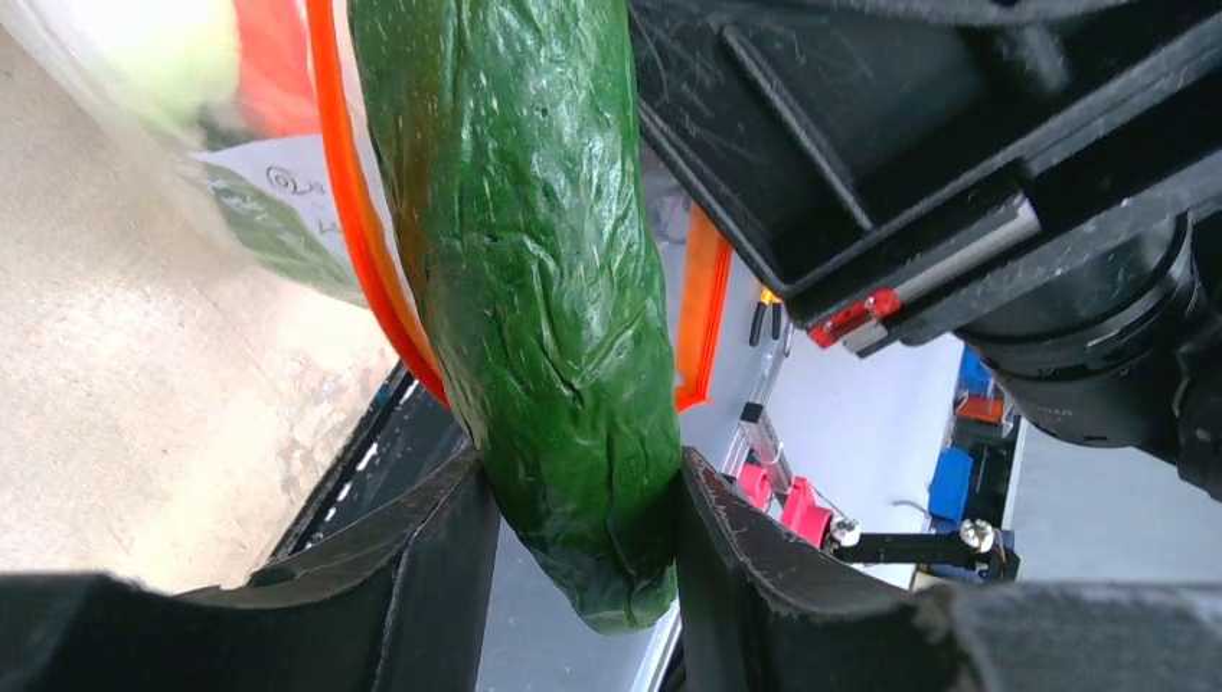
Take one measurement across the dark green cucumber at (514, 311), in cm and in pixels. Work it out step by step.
Real span ≈ 4.0 cm
Opposite edges: (423, 324), (663, 291)
Span in the image = √((663 - 423)² + (324 - 291)²) = 242 px
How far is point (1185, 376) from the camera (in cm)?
15.7
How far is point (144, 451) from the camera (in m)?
0.27
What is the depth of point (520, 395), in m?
0.10
